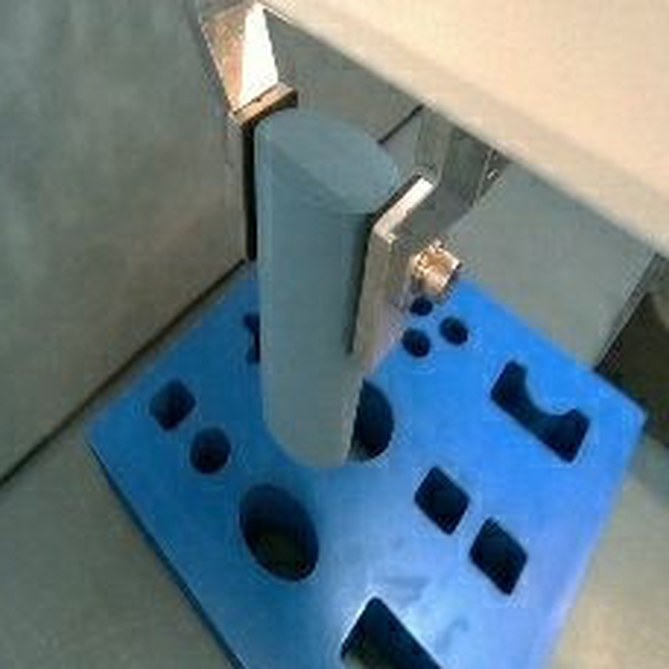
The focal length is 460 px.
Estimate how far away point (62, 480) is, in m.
0.298
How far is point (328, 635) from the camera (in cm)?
20.8
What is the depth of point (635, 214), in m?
0.063
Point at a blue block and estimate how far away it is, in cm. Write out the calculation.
Location: (442, 565)
Edge pixels: (232, 654), (546, 340)
Span in pixels = sqrt((546 - 232)**2 + (654 - 340)**2) = 444 px
Real span ~ 23.3 cm
Depth = focal length * real span / span in pixels = 460 * 23.3 / 444 = 24.1 cm
